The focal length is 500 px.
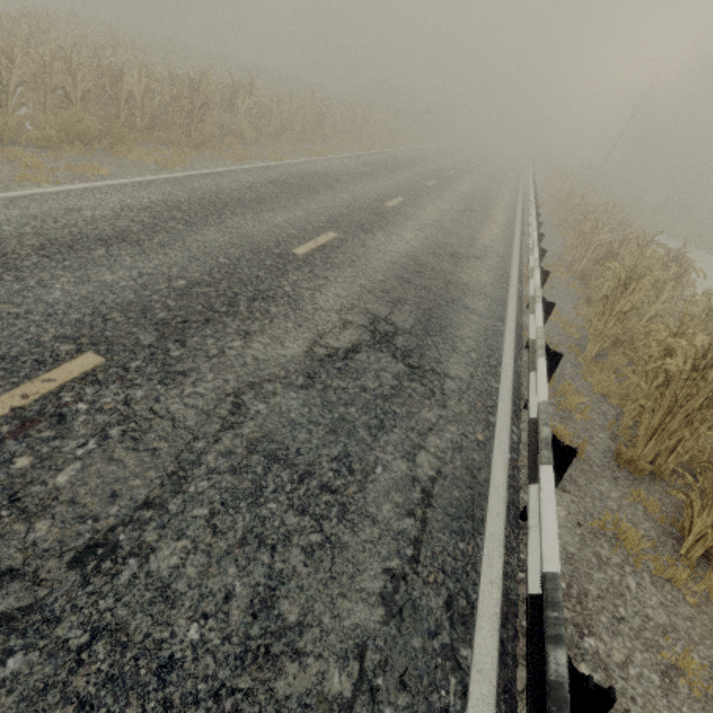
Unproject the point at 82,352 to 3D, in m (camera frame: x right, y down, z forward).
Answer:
(-2.33, -0.06, 4.42)

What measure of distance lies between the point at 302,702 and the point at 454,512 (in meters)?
1.90

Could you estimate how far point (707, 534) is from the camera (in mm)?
4770

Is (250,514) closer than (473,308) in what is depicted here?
Yes

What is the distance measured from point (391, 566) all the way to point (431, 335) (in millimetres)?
3847

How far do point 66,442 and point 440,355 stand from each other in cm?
429

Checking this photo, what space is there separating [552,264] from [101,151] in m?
11.4

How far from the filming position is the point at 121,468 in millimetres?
3557

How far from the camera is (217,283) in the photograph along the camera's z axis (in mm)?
6244

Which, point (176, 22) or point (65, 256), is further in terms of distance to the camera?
point (176, 22)

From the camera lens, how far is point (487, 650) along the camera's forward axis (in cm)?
337

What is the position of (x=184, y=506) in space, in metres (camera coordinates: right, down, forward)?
(-1.11, 0.95, 3.47)

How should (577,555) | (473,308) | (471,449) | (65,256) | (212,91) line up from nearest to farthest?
(577,555) < (471,449) < (65,256) < (473,308) < (212,91)

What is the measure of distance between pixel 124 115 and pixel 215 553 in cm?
1357

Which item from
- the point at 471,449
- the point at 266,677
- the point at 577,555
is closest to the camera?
the point at 266,677

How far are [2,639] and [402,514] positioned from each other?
2.49 m

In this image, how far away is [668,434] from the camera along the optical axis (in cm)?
576

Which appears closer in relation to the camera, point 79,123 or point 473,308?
point 473,308

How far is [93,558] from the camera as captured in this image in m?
3.01

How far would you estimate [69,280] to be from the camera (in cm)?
534

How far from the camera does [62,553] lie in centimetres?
298

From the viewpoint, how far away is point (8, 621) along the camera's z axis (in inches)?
104
